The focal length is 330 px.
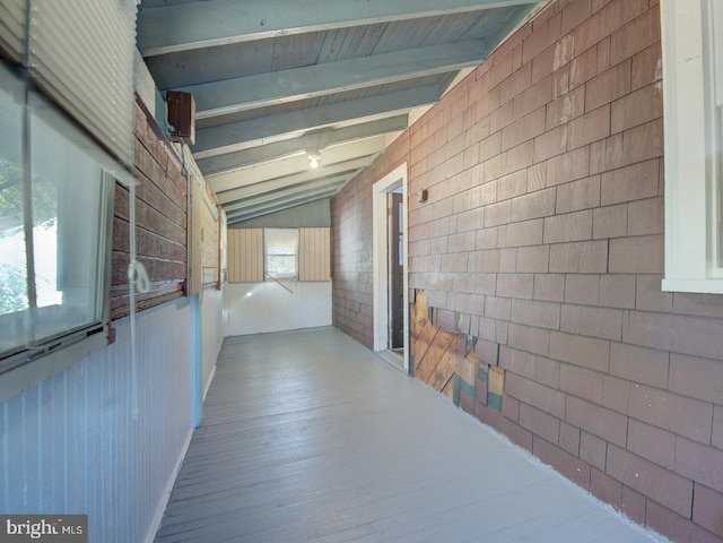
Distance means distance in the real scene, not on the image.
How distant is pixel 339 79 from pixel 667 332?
238 centimetres

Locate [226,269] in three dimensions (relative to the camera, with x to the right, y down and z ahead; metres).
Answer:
(-2.51, -0.03, 6.17)

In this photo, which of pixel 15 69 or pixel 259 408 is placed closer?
pixel 15 69

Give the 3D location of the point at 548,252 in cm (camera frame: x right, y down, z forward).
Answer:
(114, -11, 202)

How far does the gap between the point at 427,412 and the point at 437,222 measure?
1731mm

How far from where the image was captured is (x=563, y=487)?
1.87m

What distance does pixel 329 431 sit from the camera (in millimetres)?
2492

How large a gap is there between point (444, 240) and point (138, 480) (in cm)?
269

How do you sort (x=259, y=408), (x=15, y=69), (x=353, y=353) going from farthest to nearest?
(x=353, y=353)
(x=259, y=408)
(x=15, y=69)

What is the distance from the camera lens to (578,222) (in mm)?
1830

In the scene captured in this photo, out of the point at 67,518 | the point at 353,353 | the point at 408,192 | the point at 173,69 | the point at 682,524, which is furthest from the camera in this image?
the point at 353,353

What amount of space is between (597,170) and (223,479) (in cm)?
269

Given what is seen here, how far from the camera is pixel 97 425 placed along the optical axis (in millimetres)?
1041

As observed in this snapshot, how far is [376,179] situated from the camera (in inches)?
187

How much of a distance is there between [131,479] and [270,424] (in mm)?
1389

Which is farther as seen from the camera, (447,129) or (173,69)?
(447,129)

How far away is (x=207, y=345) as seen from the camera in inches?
137

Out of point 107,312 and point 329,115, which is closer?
point 107,312

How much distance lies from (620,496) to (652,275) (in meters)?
1.10

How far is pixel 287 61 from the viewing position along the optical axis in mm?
2195

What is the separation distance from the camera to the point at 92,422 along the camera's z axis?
1008 mm

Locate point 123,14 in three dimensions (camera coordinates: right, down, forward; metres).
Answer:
(-0.79, -0.85, 1.10)

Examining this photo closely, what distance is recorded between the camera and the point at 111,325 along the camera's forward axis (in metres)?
1.11
